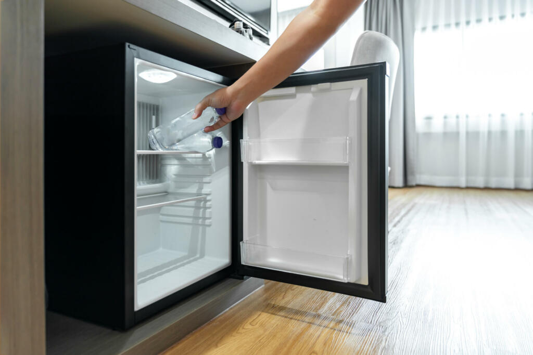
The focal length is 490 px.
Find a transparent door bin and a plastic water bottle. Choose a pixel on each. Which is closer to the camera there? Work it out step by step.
Transparent door bin: at (296, 150), depth: about 114.2 cm
Plastic water bottle: at (181, 129), depth: about 132.7 cm
Comparison: 114.2 < 132.7
Closer: transparent door bin
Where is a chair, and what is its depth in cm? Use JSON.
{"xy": [376, 54], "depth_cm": 171.0}
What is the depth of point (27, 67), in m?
0.748
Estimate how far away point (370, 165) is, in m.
1.042
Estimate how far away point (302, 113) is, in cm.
114.2
